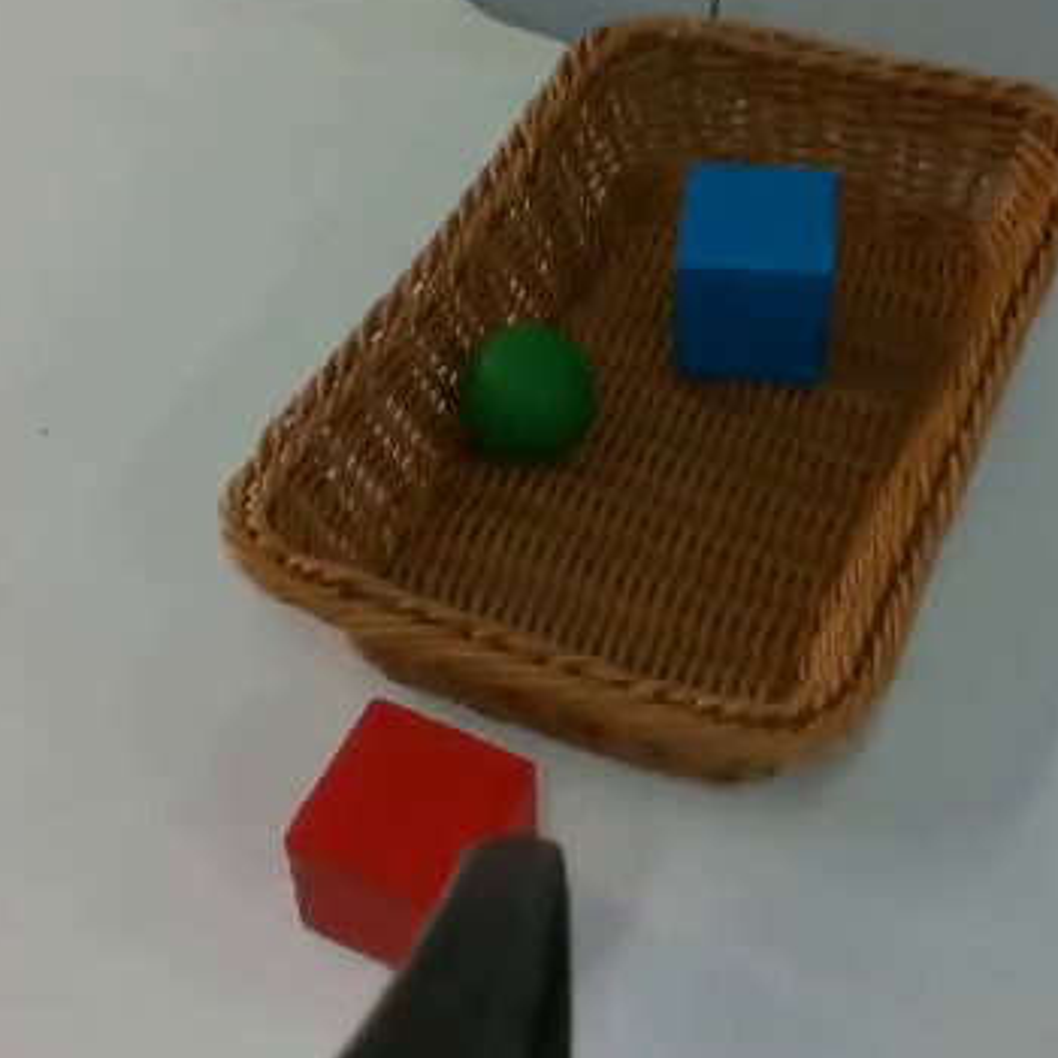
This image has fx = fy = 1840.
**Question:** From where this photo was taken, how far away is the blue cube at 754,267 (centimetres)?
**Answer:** 57.4 cm

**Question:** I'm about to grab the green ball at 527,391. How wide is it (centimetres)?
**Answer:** 4.4 cm

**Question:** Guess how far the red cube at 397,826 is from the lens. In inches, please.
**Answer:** 18.2 in

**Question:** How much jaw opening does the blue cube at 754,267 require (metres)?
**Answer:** 0.049 m

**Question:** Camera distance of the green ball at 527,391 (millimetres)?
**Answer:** 569 mm

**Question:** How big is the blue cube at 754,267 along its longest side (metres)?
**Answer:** 0.070 m

